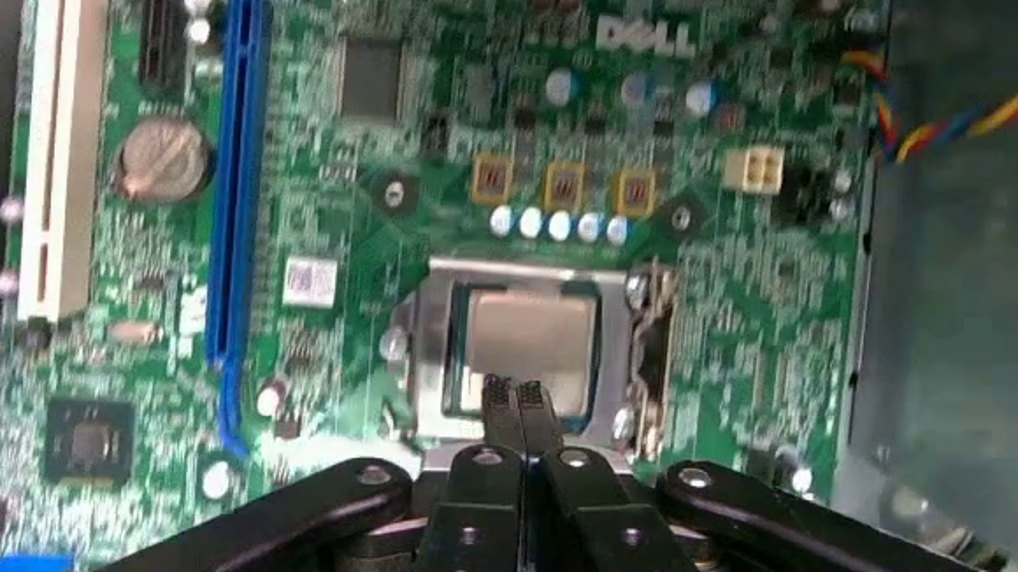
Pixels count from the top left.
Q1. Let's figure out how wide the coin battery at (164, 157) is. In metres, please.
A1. 0.023 metres.

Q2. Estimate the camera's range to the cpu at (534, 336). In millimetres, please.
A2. 177 millimetres.

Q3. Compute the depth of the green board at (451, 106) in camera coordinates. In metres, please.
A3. 0.179 metres.

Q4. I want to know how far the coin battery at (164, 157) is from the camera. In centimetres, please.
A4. 16.9 centimetres.

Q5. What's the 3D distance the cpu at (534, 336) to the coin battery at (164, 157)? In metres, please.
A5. 0.102 metres.

